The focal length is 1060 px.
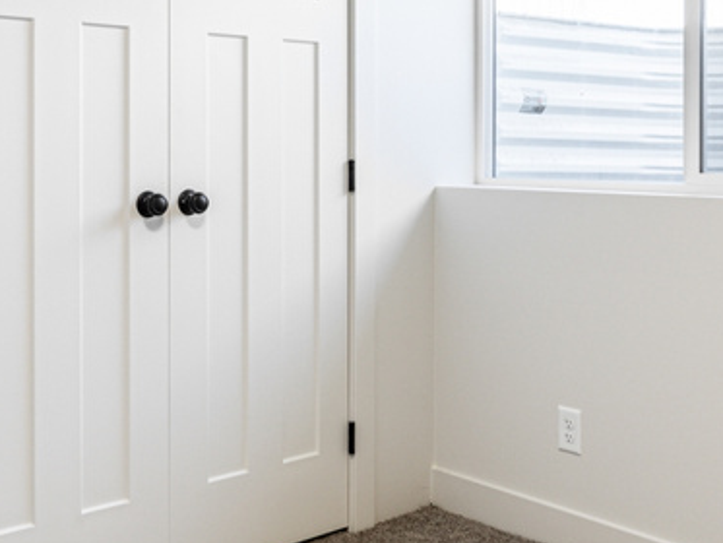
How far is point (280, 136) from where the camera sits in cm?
292

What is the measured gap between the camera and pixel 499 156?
11.2 feet

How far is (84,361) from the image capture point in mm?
2534

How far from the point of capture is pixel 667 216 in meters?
2.72

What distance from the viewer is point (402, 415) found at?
331cm

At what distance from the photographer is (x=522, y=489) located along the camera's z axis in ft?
10.3

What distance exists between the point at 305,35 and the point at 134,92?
1.93 ft

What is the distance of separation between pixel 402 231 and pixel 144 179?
93 centimetres

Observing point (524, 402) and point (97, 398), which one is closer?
point (97, 398)

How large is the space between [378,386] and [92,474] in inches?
38.5

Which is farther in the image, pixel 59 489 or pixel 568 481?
pixel 568 481

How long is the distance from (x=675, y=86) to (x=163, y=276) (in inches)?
57.8

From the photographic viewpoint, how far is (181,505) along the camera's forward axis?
275 cm

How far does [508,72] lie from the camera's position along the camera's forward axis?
3.38 metres

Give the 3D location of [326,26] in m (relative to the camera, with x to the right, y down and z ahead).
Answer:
(-0.10, -0.70, 3.00)

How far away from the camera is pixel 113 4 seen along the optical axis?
2.52 meters

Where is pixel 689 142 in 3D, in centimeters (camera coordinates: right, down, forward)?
(87, -35, 284)

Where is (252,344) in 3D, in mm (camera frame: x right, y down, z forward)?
(-299, 197, 2895)

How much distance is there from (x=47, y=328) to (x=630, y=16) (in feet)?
5.90

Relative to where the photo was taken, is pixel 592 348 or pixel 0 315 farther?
pixel 592 348

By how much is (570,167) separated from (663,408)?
0.80m
